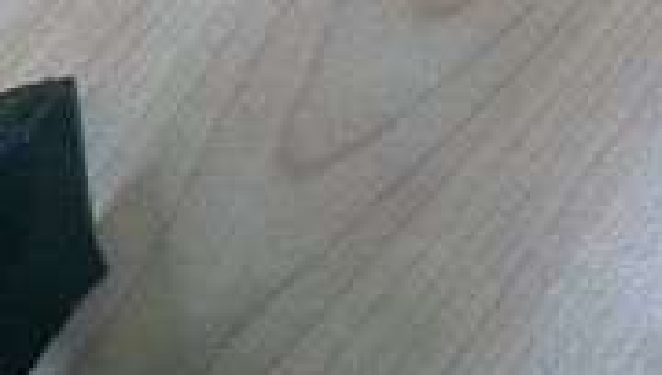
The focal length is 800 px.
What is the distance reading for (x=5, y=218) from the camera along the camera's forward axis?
7.4 cm

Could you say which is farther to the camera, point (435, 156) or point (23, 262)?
point (435, 156)

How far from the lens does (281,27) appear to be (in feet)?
0.353

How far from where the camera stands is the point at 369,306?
95mm

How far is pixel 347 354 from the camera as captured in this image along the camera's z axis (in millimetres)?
94

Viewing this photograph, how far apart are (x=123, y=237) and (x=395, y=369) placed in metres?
0.036

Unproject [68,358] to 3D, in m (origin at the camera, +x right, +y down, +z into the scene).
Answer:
(-0.029, 0.019, 0.096)

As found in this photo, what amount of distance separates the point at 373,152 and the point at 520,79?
2.2 cm

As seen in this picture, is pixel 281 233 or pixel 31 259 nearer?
pixel 31 259

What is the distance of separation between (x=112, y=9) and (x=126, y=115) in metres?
0.016

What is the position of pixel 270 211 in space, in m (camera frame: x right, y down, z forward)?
(-0.007, 0.003, 0.100)

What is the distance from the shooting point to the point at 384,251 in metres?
0.097

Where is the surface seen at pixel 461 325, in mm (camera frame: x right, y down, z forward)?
(15, 16, 94)

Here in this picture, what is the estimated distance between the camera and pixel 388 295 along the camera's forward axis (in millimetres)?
95

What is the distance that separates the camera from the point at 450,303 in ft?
0.310

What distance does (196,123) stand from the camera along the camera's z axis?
10.4cm

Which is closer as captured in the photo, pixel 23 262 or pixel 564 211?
pixel 23 262

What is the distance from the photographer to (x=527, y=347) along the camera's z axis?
9.2 cm

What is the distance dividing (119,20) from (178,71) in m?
0.012

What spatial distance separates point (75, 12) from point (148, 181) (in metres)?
0.028
